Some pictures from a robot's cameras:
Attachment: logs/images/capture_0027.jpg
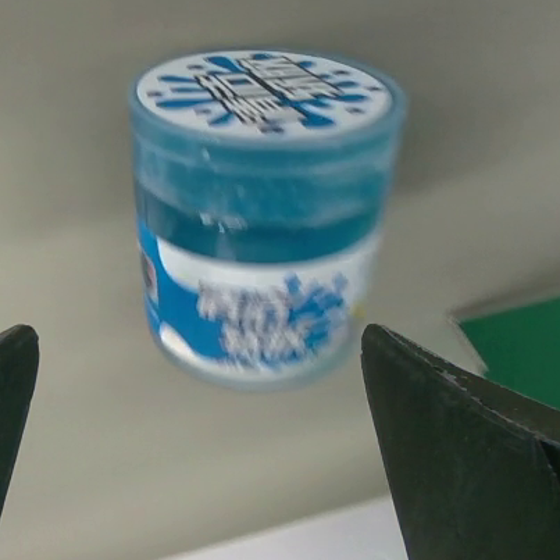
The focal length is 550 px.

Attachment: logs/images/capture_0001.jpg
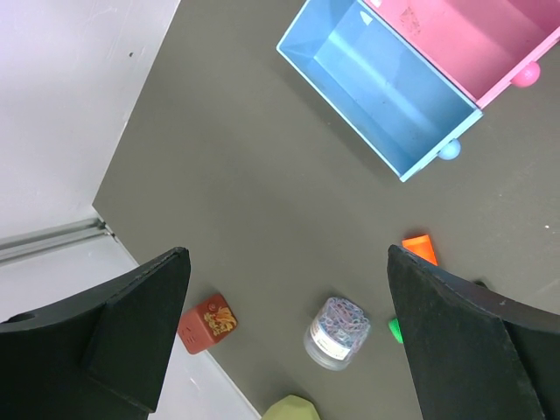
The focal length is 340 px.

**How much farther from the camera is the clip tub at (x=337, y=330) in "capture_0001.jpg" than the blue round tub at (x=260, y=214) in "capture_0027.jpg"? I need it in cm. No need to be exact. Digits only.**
25

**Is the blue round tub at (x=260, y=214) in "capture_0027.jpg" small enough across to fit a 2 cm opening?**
no

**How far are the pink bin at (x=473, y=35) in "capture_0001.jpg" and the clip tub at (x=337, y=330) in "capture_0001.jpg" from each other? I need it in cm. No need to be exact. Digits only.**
31

